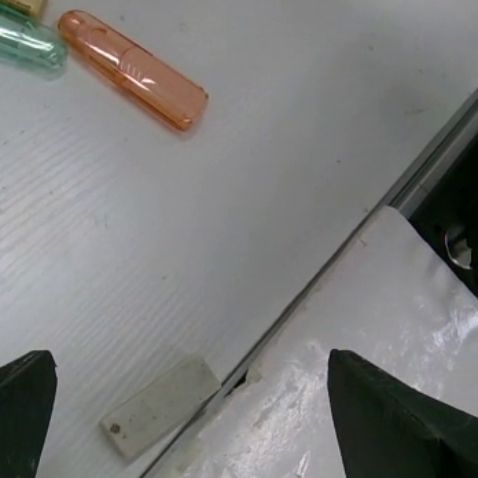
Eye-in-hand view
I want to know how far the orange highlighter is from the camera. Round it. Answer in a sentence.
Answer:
The picture puts the orange highlighter at a depth of 28 centimetres.
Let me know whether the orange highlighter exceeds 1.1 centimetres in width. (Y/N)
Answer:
Y.
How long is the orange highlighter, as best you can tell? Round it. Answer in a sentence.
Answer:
Measured along its longest side, the orange highlighter is about 9 centimetres.
